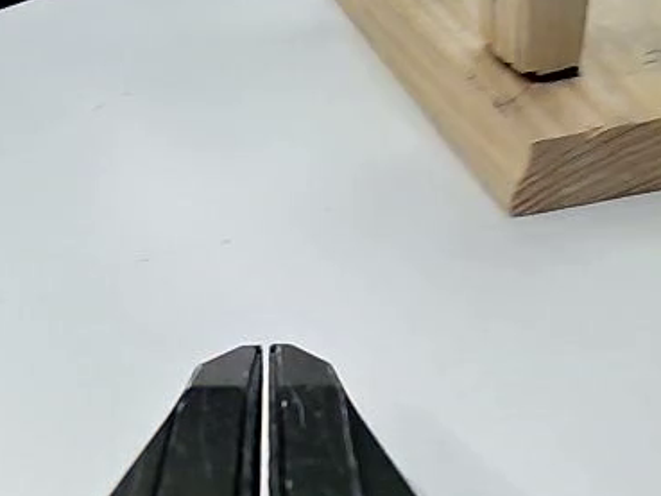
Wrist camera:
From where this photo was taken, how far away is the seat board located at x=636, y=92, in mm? 180
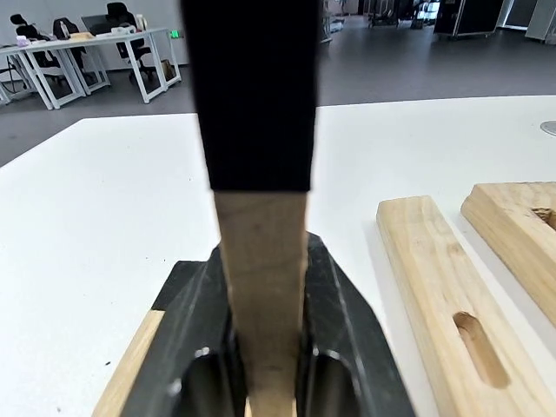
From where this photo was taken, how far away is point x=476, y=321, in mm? 113
